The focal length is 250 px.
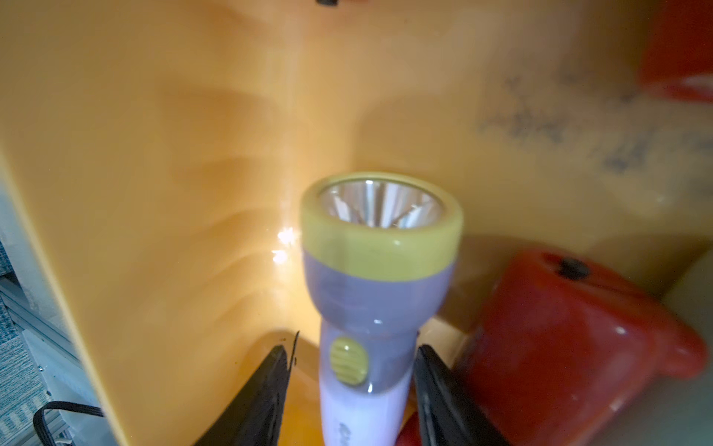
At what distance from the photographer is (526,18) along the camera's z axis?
0.07 meters

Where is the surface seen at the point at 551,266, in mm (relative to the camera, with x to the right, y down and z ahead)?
(52, 11, 65)

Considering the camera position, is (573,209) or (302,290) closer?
(573,209)

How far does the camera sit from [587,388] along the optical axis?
0.198 feet

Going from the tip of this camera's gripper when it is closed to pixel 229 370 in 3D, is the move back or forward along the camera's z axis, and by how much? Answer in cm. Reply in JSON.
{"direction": "forward", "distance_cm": 4.0}

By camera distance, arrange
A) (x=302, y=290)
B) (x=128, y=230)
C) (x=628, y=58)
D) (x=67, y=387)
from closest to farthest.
(x=628, y=58) < (x=128, y=230) < (x=302, y=290) < (x=67, y=387)

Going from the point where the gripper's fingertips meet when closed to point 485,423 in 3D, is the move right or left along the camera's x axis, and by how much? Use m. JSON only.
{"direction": "right", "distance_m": 0.032}

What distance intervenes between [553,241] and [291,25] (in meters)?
0.11

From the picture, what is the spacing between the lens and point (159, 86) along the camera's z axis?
0.240 ft

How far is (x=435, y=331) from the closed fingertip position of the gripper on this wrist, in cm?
4.2

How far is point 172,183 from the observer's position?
0.09m

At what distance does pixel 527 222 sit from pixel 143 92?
0.406 ft

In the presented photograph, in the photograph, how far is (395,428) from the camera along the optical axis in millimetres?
96

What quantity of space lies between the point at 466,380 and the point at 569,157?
0.230 ft

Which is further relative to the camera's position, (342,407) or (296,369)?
(296,369)

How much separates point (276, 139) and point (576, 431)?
125 mm

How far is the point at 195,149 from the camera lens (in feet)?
0.29

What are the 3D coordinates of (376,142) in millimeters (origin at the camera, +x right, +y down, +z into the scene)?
(9, -27, 93)

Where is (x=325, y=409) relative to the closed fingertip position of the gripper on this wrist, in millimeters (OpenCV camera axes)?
(-11, 17, 2)

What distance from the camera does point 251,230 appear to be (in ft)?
0.40

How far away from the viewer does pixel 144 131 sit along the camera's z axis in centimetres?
7.4

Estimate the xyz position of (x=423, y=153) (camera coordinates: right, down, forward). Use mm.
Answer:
(25, -22, 89)

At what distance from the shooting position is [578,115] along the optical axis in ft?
0.22

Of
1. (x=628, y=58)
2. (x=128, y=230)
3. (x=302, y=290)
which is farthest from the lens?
(x=302, y=290)

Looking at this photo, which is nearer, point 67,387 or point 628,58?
point 628,58

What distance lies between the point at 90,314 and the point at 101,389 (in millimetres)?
30

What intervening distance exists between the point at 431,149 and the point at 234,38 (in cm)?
7.7
